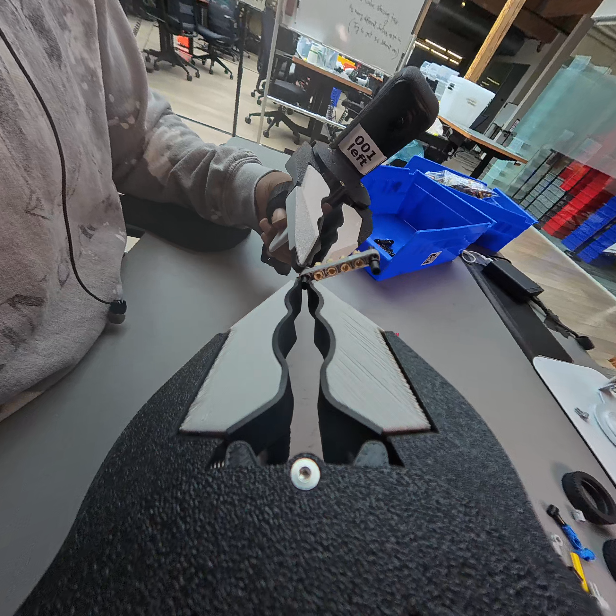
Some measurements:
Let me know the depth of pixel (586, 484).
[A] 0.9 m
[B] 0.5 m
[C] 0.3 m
[C] 0.3 m
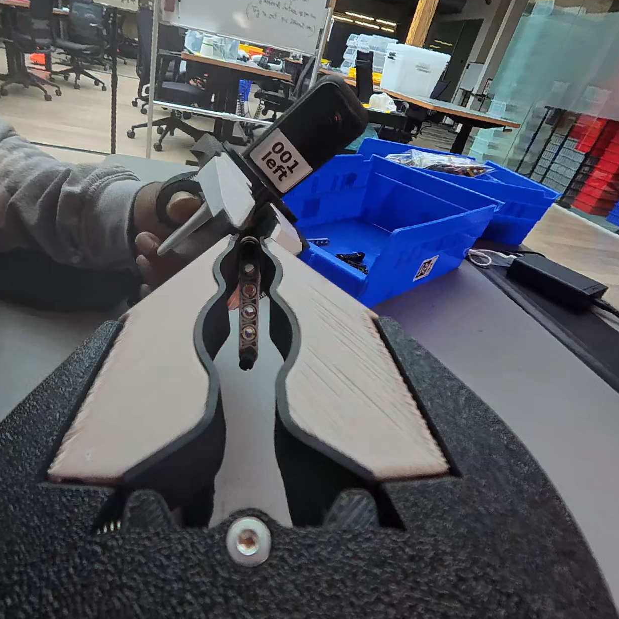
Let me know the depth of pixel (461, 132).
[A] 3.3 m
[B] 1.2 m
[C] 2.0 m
[A] 3.3 m
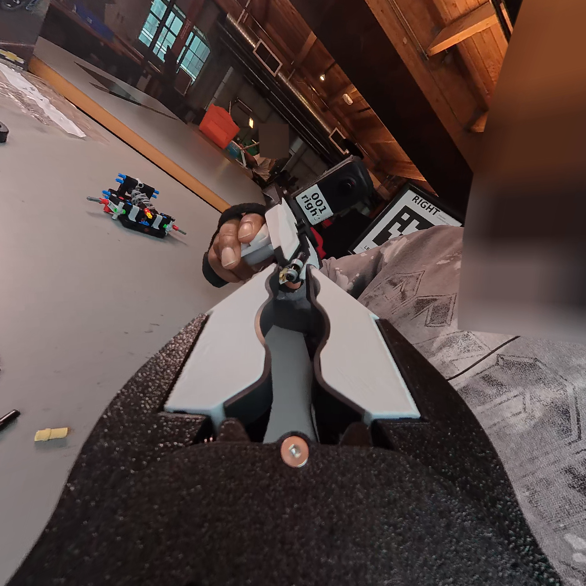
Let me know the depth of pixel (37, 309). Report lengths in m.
0.2 m
